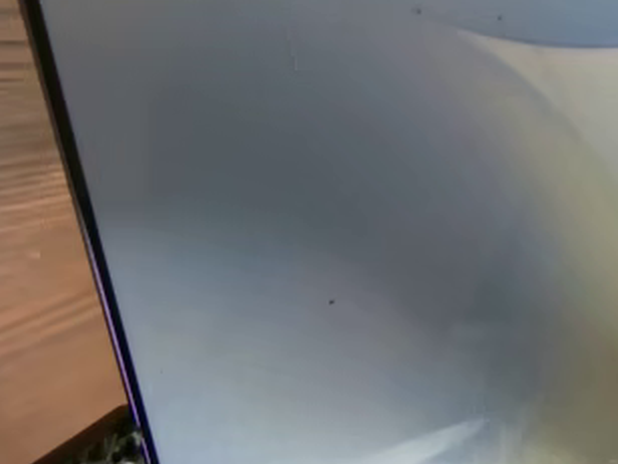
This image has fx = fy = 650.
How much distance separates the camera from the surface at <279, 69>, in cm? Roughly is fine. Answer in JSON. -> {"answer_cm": 6}
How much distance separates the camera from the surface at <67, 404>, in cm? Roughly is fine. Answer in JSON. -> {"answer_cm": 33}
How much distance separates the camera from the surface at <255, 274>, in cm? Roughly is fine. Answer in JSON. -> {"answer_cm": 8}
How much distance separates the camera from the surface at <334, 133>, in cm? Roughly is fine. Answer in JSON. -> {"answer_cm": 7}
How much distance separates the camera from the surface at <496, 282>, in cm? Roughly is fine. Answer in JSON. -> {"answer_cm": 7}
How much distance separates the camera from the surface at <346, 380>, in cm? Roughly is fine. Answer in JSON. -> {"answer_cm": 8}
